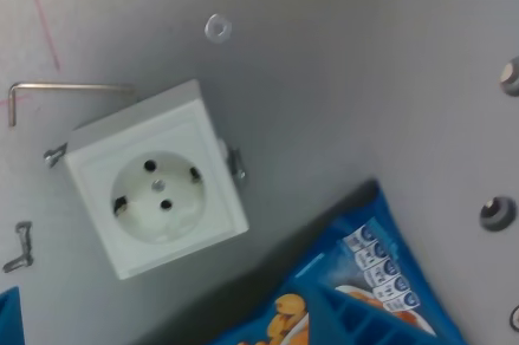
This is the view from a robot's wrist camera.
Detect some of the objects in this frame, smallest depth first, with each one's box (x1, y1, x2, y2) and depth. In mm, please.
- white power socket: [65, 80, 248, 279]; 316 mm
- round metal bolt: [205, 14, 232, 44]; 325 mm
- small metal screw: [44, 143, 67, 168]; 346 mm
- small metal screw: [227, 148, 247, 184]; 348 mm
- small metal screw: [15, 222, 32, 263]; 360 mm
- round metal bolt: [479, 196, 517, 232]; 366 mm

